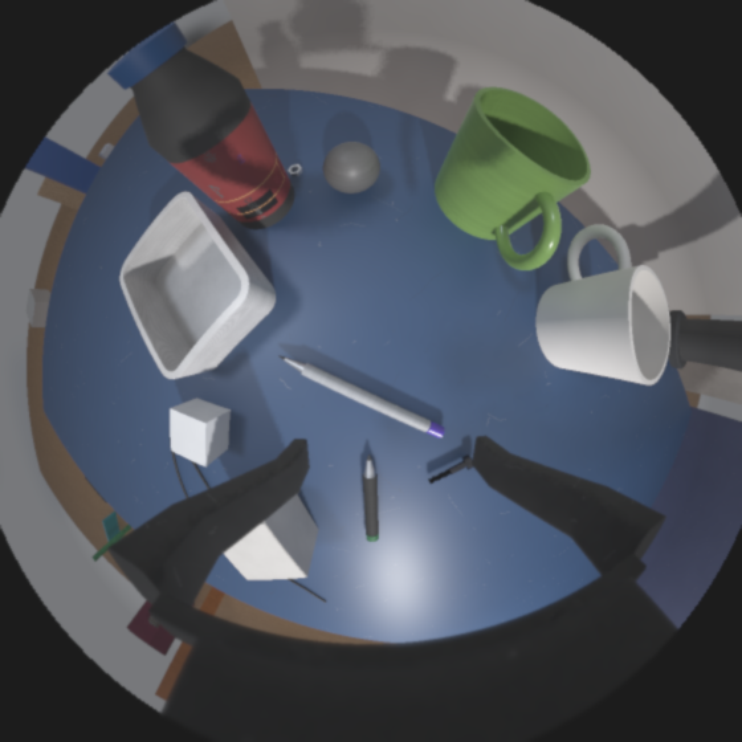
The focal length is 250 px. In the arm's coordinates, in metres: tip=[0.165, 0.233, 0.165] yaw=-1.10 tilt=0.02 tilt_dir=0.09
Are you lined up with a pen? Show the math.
Pen: at (366, 398)
Spot straight below the gripper: (382, 408)
Offset right in the picture ≈ -0.010 m
Offset up in the picture ≈ 0.007 m
Picture right, in the arm's axes = (cos(yaw), sin(yaw)) = (cos(-1.10), sin(-1.10)) = (0.454, -0.891)
Picture up, in the arm's axes = (-sin(yaw), cos(yaw)) = (0.891, 0.454)
Move = offset right × picture right + offset up × picture up = -0.010 × (0.454, -0.891) + 0.007 × (0.891, 0.454) = (0.002, 0.012) m
Target = tip + move = (0.165, 0.233) + (0.002, 0.012) = (0.167, 0.245) m
Distance to move = √(0.002² + 0.012²) = 0.012 m
Lined up (within 0.02 m)? 0.012 < 0.02, so yes
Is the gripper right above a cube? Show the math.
Cube: at (277, 545)
Spot straight below the gripper: (382, 408)
Offset right in the picture ≈ -0.068 m
Offset up in the picture ≈ -0.082 m
Picture right, in the arm's axes = (cos(yaw), sin(yaw)) = (cos(-1.10), sin(-1.10)) = (0.454, -0.891)
Picture up, in the arm's axes = (-sin(yaw), cos(yaw)) = (0.891, 0.454)
Move = offset right × picture right + offset up × picture up = -0.068 × (0.454, -0.891) + (-0.082) × (0.891, 0.454) = (-0.104, 0.023) m
Target = tip + move = (0.165, 0.233) + (-0.104, 0.023) = (0.061, 0.256) m
Distance to move = √((-0.104)² + 0.023²) = 0.107 m
Lined up (within 0.02 m)? 0.107 ≥ 0.02, so no
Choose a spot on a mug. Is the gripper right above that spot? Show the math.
Mug: at (602, 317)
Spot straight below the gripper: (382, 408)
Offset right in the picture ≈ 0.126 m
Offset up in the picture ≈ 0.064 m
Picture right, in the arm's axes = (cos(yaw), sin(yaw)) = (cos(-1.10), sin(-1.10)) = (0.454, -0.891)
Picture up, in the arm's axes = (-sin(yaw), cos(yaw)) = (0.891, 0.454)
Move = offset right × picture right + offset up × picture up = 0.126 × (0.454, -0.891) + 0.064 × (0.891, 0.454) = (0.114, -0.083) m
Target = tip + move = (0.165, 0.233) + (0.114, -0.083) = (0.279, 0.150) m
Distance to move = √(0.114² + (-0.083)²) = 0.141 m
Lined up (within 0.02 m)? 0.141 ≥ 0.02, so no
